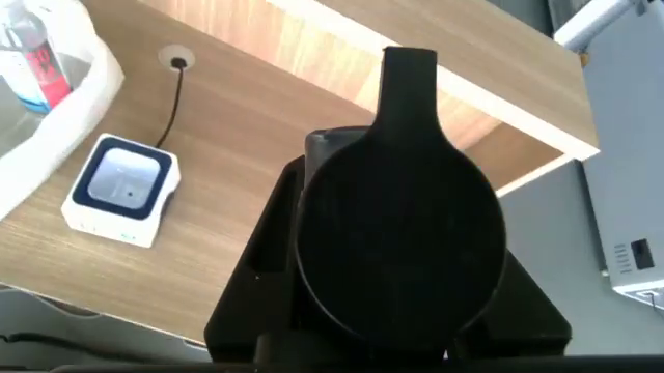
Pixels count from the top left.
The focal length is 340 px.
Relative to the camera, is the spot at pixel [123, 219] farther off than the spot at pixel [337, 113]? No.
Is the spot at pixel [86, 241] in excess of 200 mm from the lens? Yes.
Between the spot at pixel [22, 275] and the spot at pixel [311, 121], which is nearer the lens? spot at pixel [22, 275]
Are the camera and the spot at pixel [230, 257] separated by more than 200 mm? Yes.
Say the depth of the spot at pixel [123, 226]. Measure in mm. Leave out the unit. 396
What's the spatial distance between the spot at pixel [311, 121] and the spot at pixel [337, 113] (mm)? Leave out the unit. 55
